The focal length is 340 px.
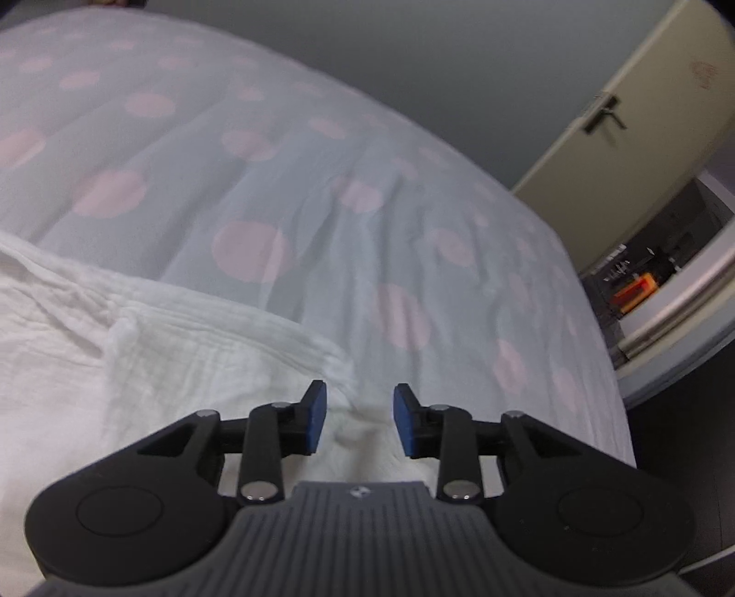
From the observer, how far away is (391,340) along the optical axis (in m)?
0.299

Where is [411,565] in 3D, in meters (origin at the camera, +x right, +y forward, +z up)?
(0.007, 0.039, -0.037)

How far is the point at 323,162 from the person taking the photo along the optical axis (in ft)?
1.376

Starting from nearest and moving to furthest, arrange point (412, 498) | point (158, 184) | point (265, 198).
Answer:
point (412, 498) < point (158, 184) < point (265, 198)

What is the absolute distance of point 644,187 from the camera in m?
1.308

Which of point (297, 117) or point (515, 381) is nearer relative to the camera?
point (515, 381)

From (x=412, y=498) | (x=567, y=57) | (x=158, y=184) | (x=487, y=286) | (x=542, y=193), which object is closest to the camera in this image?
(x=412, y=498)

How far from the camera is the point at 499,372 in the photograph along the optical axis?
14.15 inches

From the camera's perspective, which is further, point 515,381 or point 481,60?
point 481,60

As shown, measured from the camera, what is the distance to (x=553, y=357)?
45.7 centimetres

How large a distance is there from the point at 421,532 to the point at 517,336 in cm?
42.8

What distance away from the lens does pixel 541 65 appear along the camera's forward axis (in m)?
1.090

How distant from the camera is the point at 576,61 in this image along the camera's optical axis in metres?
1.013

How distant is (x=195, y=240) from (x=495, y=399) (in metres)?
0.321

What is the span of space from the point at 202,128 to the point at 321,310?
0.273 meters

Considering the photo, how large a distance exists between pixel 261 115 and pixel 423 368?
1.318 ft

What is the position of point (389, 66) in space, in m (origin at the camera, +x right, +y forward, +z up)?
(0.114, 1.239, 1.065)

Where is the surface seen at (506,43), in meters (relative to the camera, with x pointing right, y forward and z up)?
(0.623, 1.073, 1.157)

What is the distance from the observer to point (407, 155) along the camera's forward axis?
0.596m

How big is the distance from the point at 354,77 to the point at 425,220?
123.0 centimetres

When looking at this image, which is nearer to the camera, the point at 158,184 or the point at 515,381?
the point at 158,184

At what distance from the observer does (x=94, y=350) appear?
153 millimetres

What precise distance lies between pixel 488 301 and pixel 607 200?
62.77 inches
